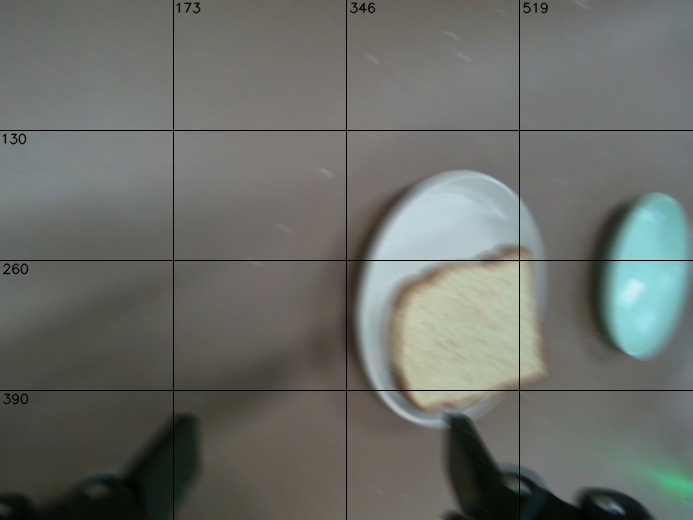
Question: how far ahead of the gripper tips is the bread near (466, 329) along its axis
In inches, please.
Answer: 6.5 inches

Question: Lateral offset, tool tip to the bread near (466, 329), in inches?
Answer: 4.0 inches right

